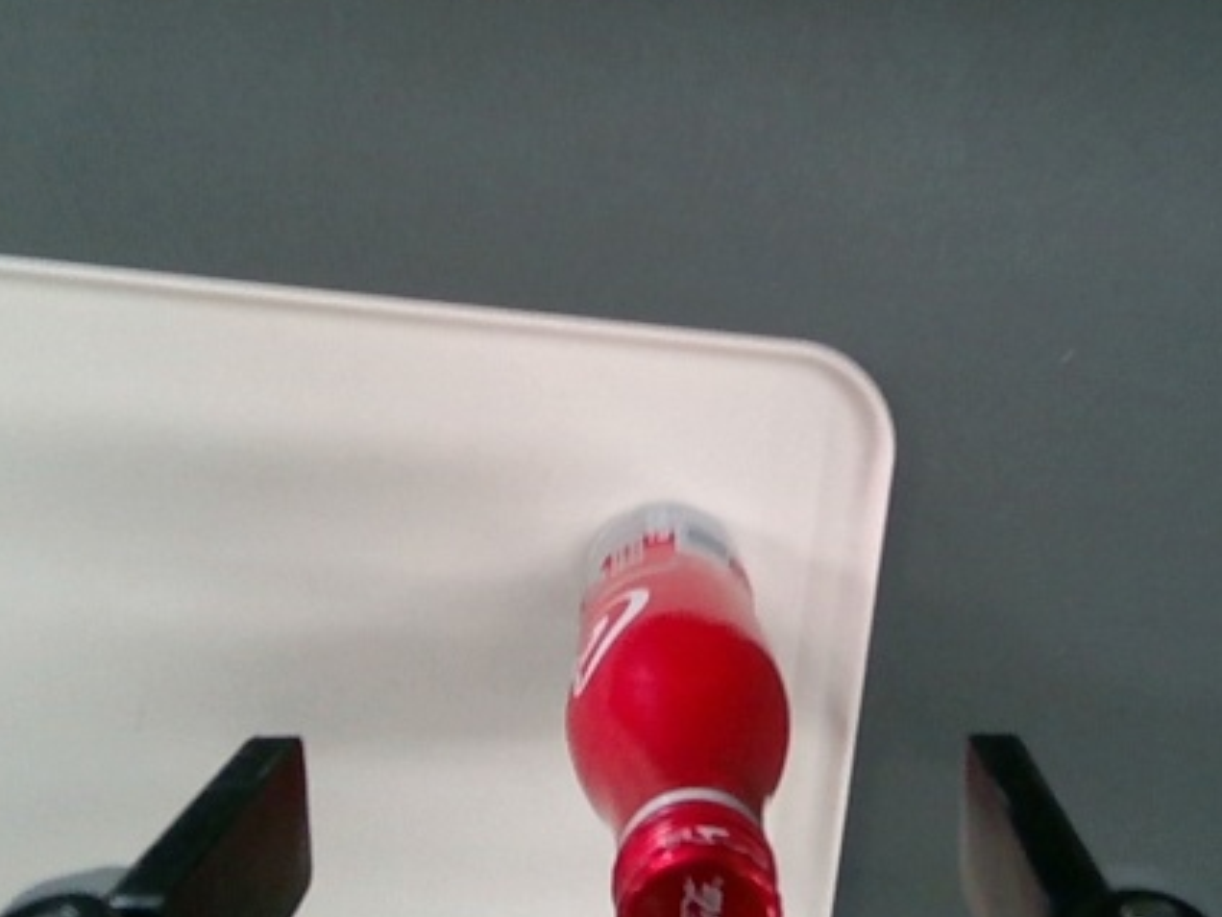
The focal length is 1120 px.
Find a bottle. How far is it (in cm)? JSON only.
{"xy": [681, 733], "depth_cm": 19.9}
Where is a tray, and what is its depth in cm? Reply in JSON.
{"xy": [191, 546], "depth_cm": 33.7}
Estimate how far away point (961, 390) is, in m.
0.355
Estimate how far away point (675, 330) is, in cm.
34.1
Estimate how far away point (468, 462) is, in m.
0.342
